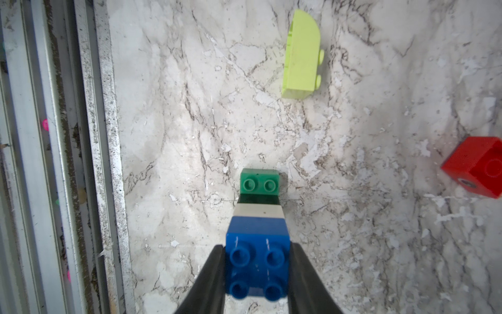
the lime brick near (301, 54) offset from the fingertips along pointing direction: 72 millimetres
sideways move to the lime brick near (301, 54): right 32 millimetres
gripper line to the lime brick near (301, 54), vertical (wrist cam): up 92 millimetres
